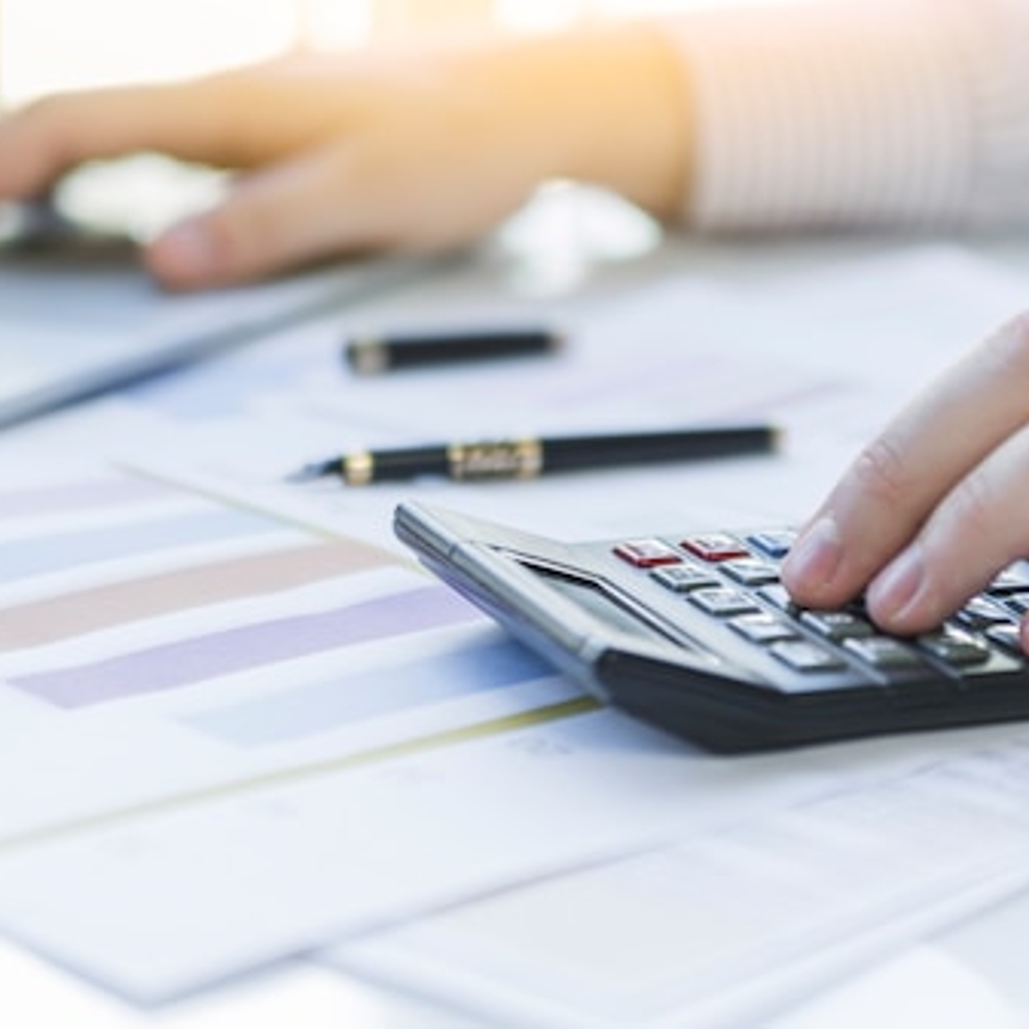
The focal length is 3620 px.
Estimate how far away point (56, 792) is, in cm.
57.1
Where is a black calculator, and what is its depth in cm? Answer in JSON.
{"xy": [761, 645], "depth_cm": 60.6}
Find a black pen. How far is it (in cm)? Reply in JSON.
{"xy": [548, 456], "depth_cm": 76.5}
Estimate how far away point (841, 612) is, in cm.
62.5
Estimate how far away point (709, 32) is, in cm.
107.4
